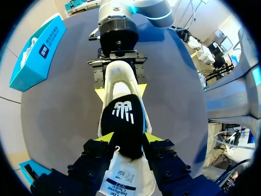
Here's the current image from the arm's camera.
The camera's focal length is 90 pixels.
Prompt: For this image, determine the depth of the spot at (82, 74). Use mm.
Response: 239 mm

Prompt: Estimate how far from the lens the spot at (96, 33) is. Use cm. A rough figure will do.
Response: 28 cm

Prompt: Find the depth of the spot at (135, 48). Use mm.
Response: 270 mm

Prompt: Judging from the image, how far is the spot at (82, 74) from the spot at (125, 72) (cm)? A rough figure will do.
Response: 18 cm

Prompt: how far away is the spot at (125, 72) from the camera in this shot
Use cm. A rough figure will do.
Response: 13 cm

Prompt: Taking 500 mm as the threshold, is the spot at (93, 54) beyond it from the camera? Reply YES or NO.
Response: NO

